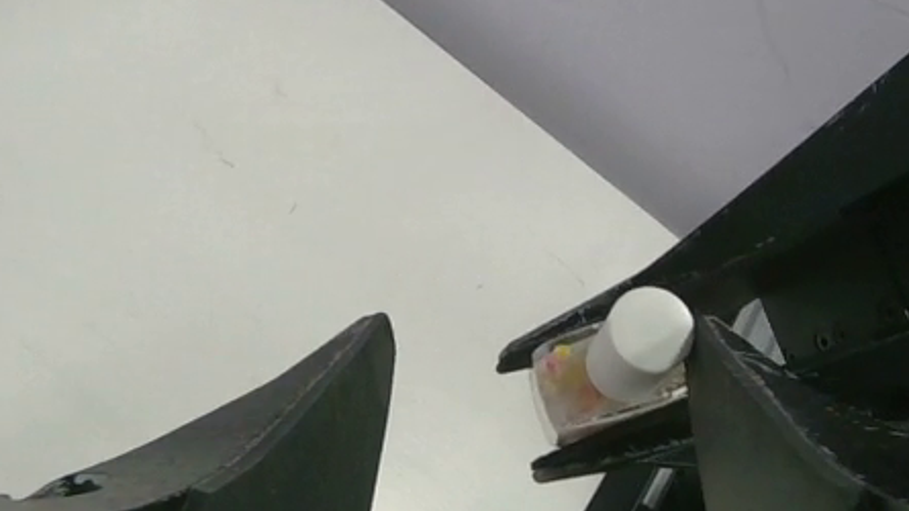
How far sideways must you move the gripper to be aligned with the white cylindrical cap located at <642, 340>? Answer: Right: 20mm.
